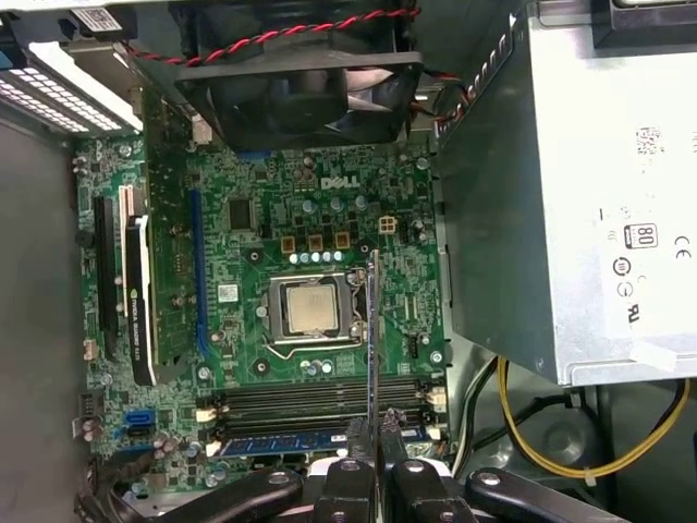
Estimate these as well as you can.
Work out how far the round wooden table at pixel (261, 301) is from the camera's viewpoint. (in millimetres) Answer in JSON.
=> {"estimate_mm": null}
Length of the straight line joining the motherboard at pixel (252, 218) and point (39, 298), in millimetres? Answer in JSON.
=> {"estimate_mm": 138}
